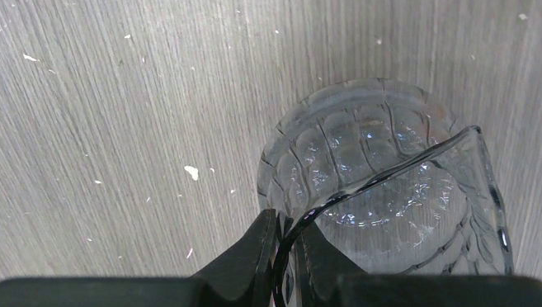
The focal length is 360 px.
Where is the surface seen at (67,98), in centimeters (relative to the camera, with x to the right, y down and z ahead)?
(-11.6, -3.1, 21.2)

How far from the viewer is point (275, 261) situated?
105 millimetres

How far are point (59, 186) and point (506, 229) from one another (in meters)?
0.29

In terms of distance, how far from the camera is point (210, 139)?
0.21m

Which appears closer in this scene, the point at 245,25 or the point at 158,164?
the point at 245,25

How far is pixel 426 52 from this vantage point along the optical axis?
183 mm

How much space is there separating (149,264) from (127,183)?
67mm

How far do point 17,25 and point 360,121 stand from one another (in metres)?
0.18

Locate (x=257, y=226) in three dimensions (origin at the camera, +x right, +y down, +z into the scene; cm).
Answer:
(-0.4, 2.4, 11.8)

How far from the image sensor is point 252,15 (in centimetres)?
18.4

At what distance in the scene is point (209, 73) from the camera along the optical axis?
19.8 cm

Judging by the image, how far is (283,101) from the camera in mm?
201

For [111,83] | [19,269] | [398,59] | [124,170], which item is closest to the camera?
[398,59]

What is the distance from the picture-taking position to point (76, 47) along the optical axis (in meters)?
0.20

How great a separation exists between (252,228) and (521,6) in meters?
0.17

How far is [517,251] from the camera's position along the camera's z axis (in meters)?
0.23

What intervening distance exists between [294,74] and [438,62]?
0.249ft

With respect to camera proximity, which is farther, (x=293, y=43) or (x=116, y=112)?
(x=116, y=112)

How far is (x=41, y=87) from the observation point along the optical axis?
0.21m

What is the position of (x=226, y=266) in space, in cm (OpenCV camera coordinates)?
(-1.1, 2.7, 8.5)

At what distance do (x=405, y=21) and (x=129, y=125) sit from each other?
16.3 cm

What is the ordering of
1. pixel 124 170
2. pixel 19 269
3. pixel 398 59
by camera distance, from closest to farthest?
pixel 398 59 < pixel 124 170 < pixel 19 269

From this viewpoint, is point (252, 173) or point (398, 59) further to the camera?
point (252, 173)
